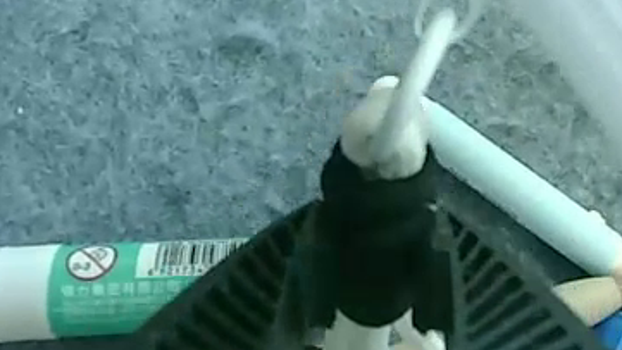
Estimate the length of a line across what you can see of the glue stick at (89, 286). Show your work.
Physical span ≈ 1.8 cm
Edge pixels: (88, 245), (92, 334)
Span in pixels = √((92 - 88)² + (334 - 245)²) = 89 px
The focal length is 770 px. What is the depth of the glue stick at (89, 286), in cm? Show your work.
Distance from the camera = focal length × physical span / span in pixels = 770 × 1.8 / 89 = 15.6 cm
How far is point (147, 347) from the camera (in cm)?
8.7
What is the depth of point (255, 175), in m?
0.188
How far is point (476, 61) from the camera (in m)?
0.204
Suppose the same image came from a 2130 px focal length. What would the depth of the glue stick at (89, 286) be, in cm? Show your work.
Distance from the camera = focal length × physical span / span in pixels = 2130 × 1.8 / 89 = 43.1 cm
